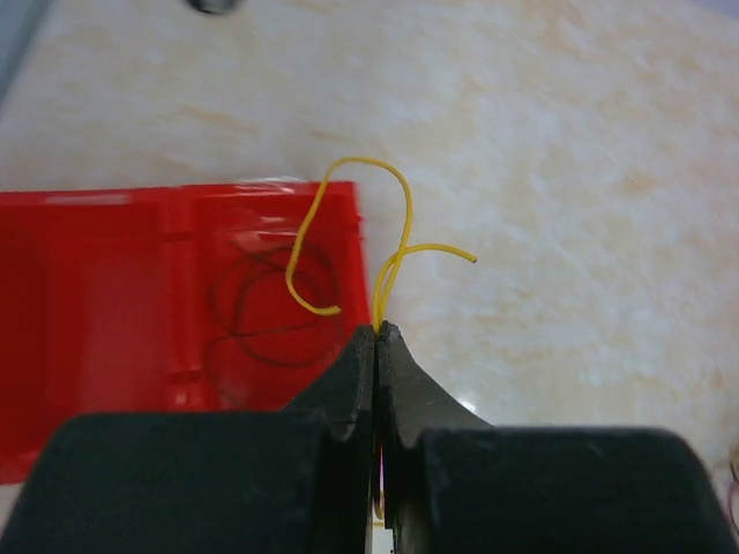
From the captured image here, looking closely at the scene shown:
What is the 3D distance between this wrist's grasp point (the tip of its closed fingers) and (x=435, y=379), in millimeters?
248

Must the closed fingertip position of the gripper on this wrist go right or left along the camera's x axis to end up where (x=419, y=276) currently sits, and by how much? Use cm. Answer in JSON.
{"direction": "right", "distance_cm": 3.8}

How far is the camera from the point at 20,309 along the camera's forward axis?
312mm

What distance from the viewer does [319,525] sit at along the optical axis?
4.2cm

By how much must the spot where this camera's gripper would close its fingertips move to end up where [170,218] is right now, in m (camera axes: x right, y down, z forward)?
(-0.132, -0.057, 0.137)

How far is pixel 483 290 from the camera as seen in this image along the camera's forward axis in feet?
1.329

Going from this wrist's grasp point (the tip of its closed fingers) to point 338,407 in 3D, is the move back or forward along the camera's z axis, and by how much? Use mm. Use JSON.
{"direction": "back", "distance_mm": 69}

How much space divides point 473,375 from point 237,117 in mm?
304

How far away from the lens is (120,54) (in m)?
0.381

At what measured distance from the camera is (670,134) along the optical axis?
47.8cm

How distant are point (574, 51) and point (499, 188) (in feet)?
0.616

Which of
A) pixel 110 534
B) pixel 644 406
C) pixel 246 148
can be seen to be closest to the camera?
pixel 110 534

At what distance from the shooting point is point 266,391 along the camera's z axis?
13.85 inches

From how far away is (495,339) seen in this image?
0.399 meters

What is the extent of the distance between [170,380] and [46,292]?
14.1cm

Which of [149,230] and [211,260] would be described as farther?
[211,260]

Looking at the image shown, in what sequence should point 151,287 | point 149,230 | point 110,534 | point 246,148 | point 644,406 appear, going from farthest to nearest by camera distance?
point 644,406
point 246,148
point 151,287
point 149,230
point 110,534

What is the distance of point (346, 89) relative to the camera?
415 mm

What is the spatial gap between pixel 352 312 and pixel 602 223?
0.280 meters

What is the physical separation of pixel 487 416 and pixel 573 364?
96mm

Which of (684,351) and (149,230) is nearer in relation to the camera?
(149,230)

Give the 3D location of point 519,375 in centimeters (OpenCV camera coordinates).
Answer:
(12.7, 8.6, 39.7)

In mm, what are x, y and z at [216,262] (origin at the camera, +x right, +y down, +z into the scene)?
(-126, -12, 357)

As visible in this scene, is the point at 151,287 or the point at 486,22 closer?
the point at 151,287

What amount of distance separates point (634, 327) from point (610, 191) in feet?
0.449

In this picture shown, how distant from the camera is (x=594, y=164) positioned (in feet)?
1.484

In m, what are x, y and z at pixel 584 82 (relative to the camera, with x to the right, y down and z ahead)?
(0.220, -0.205, 0.469)
